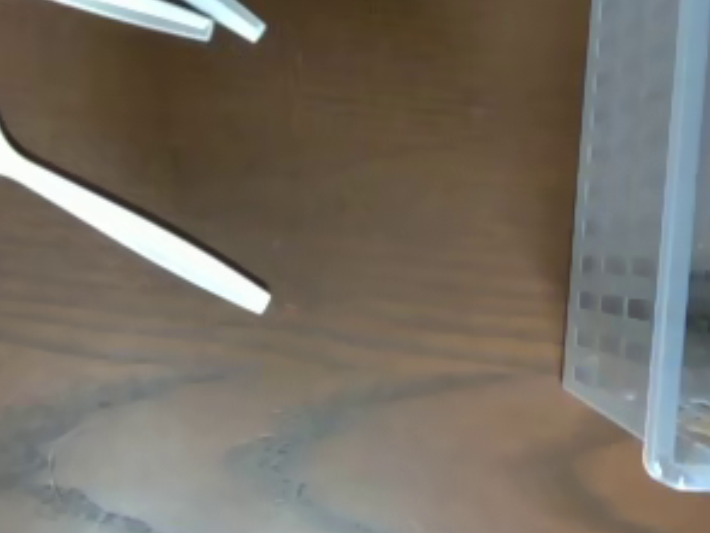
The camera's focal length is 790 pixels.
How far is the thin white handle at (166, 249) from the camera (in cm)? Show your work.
Actual size ~ 10.0 cm
Endpoints: (13, 164), (266, 305)
Size in the image = sqrt((266 - 13)**2 + (305 - 164)**2) = 290 px
Depth = focal length * actual size / size in the image = 790 * 10.0 / 290 = 27.2 cm
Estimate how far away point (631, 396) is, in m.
0.239
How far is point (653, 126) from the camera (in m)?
0.239
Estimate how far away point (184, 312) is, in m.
0.279
